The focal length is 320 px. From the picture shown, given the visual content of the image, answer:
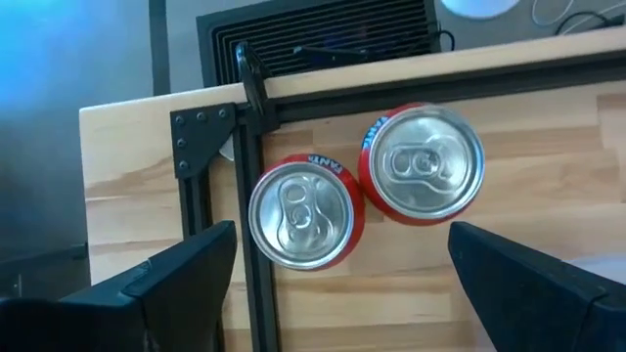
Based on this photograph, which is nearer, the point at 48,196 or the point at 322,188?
the point at 322,188

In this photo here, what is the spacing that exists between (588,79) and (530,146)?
6.5 centimetres

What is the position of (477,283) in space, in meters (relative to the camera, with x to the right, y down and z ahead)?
(0.047, 0.030, 0.091)

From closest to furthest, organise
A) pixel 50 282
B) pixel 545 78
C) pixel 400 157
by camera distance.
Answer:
pixel 400 157 → pixel 545 78 → pixel 50 282

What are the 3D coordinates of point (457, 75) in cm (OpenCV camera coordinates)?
(11.2, -8.2, 25.0)

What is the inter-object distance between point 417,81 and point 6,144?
176.7cm

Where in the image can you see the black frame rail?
[248,196]

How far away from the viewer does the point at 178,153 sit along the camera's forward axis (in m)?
0.275

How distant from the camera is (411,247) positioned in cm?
26.9

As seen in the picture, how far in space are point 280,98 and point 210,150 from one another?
74 millimetres

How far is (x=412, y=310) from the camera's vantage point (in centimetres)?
26.8

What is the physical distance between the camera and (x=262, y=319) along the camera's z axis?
0.905 feet

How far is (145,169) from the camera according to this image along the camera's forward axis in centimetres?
30.5

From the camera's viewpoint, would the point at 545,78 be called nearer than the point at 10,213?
Yes

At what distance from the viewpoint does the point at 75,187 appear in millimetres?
1272

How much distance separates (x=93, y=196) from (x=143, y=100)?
108 mm

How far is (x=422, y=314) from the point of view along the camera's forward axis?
267 millimetres

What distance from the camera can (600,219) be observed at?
0.247 meters
